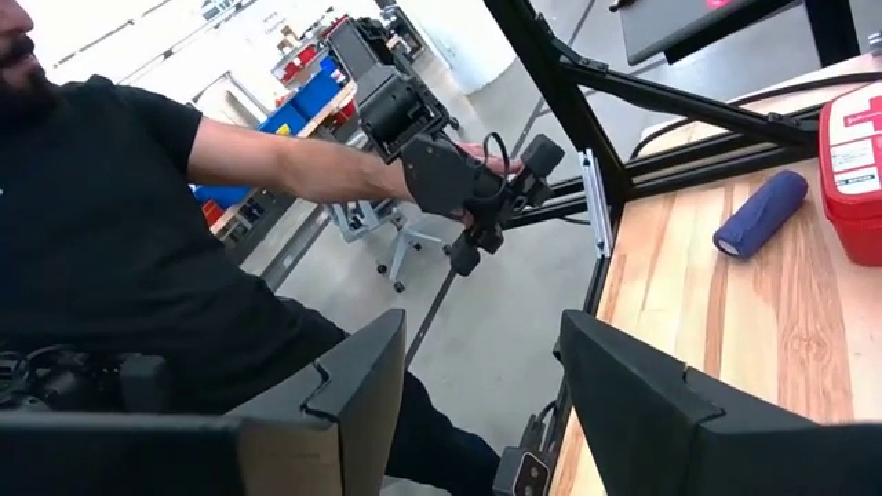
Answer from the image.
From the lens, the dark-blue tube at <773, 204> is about 46.4 centimetres away.
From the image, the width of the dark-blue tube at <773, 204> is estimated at 4.1 centimetres.
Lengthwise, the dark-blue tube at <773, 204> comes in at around 11.0 centimetres.
